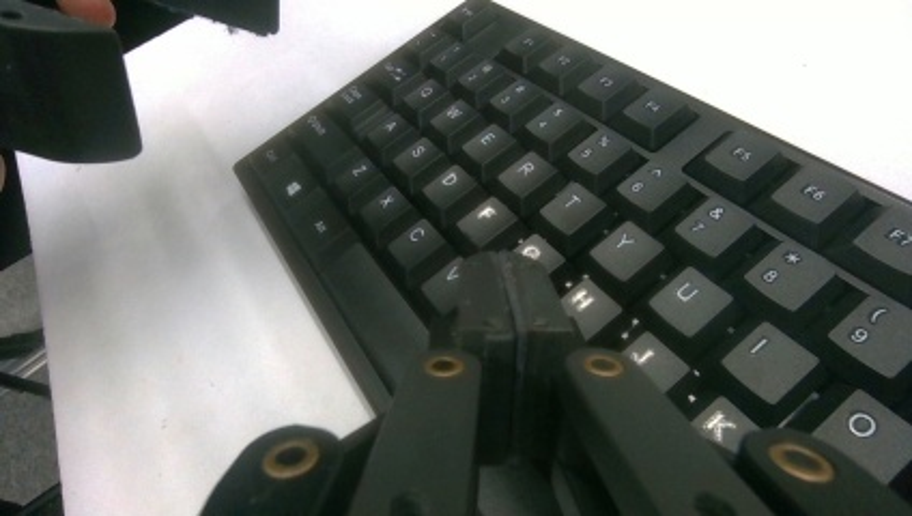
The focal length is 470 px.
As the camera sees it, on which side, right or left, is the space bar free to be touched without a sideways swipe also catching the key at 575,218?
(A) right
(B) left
B
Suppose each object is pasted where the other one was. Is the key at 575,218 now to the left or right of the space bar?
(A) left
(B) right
A
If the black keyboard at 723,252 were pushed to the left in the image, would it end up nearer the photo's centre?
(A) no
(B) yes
B
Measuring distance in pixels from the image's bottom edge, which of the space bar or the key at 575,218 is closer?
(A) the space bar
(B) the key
A
